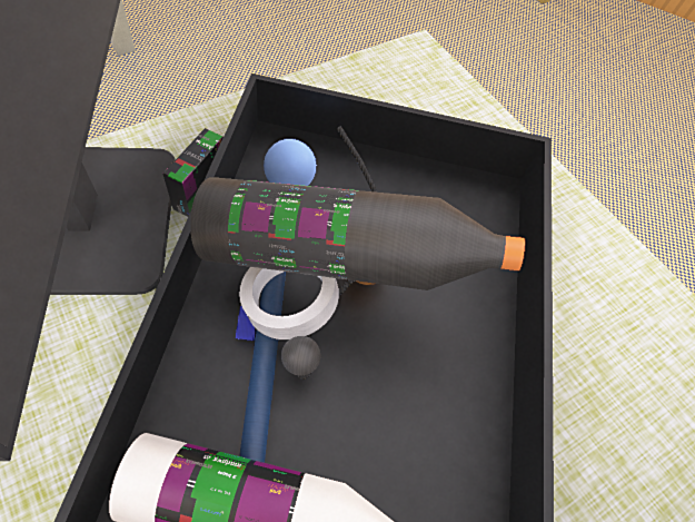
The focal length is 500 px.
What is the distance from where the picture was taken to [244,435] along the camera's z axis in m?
0.48

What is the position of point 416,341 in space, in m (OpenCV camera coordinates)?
(0.078, 0.092, 0.578)

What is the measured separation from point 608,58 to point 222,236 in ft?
8.59

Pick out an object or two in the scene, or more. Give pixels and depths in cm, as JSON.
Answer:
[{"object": "bottle", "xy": [344, 234], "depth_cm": 45.8}, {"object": "box", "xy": [190, 170], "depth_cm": 58.2}]

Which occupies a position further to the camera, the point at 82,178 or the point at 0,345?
the point at 82,178

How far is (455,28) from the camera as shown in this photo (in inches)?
98.77

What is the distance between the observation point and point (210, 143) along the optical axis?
60.8 centimetres

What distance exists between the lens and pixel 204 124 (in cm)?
71.8

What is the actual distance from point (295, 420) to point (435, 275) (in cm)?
20.9

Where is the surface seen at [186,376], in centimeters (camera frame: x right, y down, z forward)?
(-17.2, 12.3, 52.1)

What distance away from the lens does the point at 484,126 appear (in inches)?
26.48

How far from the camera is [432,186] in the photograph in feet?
2.31

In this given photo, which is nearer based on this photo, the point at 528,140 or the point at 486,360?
the point at 486,360

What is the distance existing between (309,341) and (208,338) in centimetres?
12.8

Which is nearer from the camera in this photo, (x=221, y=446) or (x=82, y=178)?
(x=221, y=446)

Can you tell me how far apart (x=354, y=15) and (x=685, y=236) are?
1.72 m

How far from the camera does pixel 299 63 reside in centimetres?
224.4

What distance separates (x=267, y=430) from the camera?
0.49 metres
